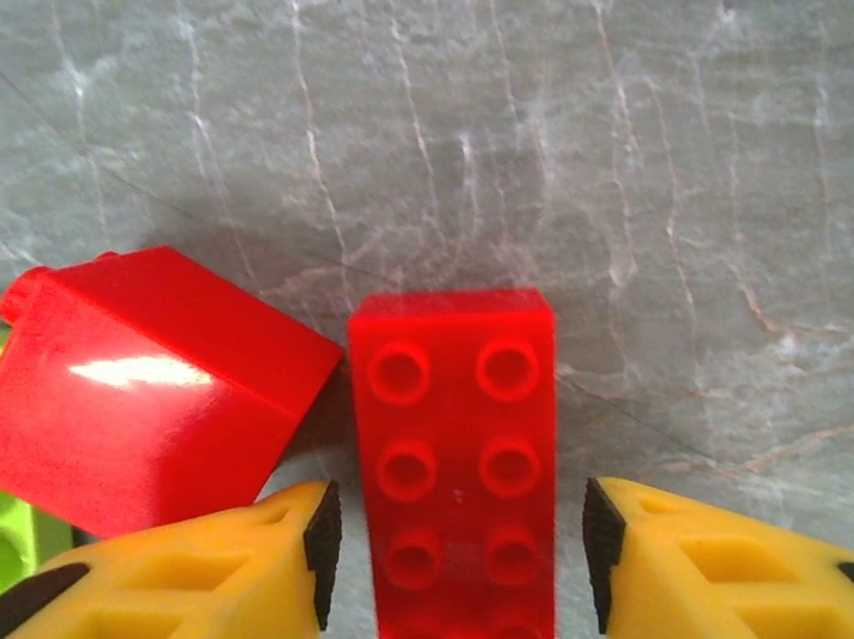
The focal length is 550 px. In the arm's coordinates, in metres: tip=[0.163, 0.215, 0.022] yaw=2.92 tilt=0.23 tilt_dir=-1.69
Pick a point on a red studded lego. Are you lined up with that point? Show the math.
Red studded lego: pixel (452, 442)
Where the gripper would land: (459, 503)
Gap right in the image ~ -0.001 m
Gap up in the image ~ 0.015 m
Image right, in the arm's axes = (cos(yaw), sin(yaw)) = (cos(2.92), sin(2.92)) = (-0.976, 0.220)
Image up, in the arm's axes = (-sin(yaw), cos(yaw)) = (-0.220, -0.976)
Move = gap right * image right + gap up * image up = -0.001 * (-0.976, 0.220) + 0.015 * (-0.220, -0.976) = (-0.002, -0.015) m
Goal = tip + move = (0.163, 0.215) + (-0.002, -0.015) = (0.161, 0.200) m
Length of the move = sqrt((-0.002)**2 + (-0.015)**2) = 0.015 m
Lined up (within 0.02 m)? 0.015 < 0.02, so yes
